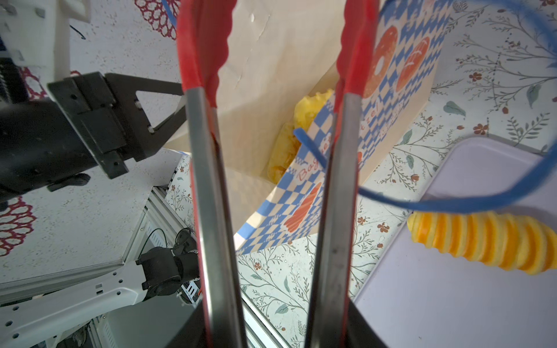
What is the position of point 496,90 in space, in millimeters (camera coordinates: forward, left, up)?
(294, -333, 113)

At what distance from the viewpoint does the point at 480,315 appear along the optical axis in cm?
26.4

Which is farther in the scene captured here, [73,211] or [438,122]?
[73,211]

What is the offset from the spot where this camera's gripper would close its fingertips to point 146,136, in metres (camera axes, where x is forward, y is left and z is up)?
(0.072, 0.110, 0.077)

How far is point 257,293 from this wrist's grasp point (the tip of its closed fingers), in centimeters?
39.6

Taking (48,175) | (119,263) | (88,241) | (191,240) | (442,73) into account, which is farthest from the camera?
(119,263)

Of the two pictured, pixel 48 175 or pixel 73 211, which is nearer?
pixel 48 175

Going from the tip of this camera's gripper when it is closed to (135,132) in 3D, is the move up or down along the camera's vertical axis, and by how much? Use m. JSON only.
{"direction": "up", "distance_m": 0.079}

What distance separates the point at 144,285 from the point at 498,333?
1.795 ft

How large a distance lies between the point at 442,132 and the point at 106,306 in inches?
24.33

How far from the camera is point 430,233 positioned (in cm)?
27.0

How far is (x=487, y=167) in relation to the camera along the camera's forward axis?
284 millimetres

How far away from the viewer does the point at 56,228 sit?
516mm

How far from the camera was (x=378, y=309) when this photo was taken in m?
0.319

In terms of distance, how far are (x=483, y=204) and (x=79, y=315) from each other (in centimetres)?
62.1

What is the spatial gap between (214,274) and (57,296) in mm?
428

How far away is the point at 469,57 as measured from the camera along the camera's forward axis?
31.6 centimetres

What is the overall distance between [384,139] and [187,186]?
537 mm

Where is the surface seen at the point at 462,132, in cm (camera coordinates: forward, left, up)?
(30.5, -29.2, 5.5)

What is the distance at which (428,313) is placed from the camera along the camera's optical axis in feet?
0.949

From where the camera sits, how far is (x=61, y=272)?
1.870 ft

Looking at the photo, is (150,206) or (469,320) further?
(150,206)

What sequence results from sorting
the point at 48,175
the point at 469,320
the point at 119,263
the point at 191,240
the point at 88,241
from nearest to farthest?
the point at 48,175
the point at 469,320
the point at 191,240
the point at 88,241
the point at 119,263

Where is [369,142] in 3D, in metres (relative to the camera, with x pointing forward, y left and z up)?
(0.229, -0.110, 0.030)

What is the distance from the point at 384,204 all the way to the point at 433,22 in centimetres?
25.2

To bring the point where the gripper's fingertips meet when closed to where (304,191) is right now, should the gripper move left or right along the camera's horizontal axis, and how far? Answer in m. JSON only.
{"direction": "right", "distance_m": 0.025}

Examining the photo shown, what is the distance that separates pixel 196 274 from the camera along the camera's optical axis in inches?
19.00
